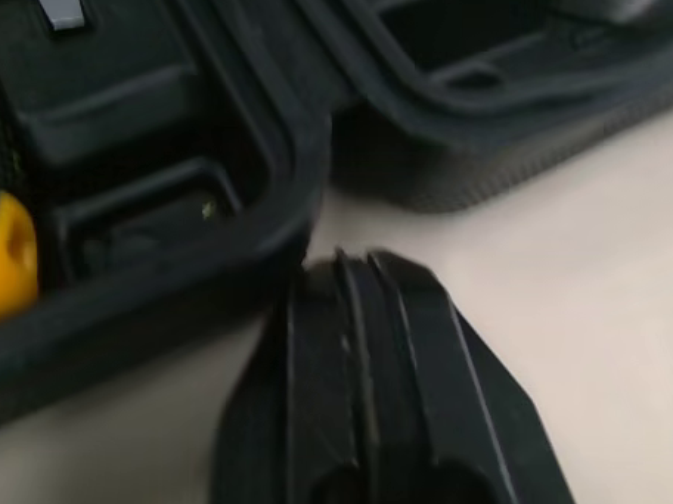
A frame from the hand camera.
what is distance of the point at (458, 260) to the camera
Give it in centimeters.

10.4 cm, roughly.

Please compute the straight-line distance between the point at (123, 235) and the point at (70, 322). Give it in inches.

About 1.1 in.

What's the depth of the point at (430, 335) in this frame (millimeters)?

The point at (430, 335) sits about 67 mm away.

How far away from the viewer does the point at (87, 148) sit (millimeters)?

Somewhere near 88 mm.

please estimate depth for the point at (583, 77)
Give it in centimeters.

Maybe 8.7 cm.

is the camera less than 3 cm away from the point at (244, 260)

No.

